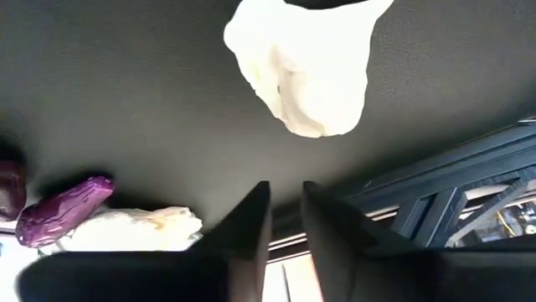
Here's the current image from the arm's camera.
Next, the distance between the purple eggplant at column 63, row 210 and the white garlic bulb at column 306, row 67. 13.0 cm
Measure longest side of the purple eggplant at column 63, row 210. 4.8 cm
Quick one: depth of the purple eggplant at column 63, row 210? 12.4 cm
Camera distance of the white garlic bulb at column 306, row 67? 6.3 cm
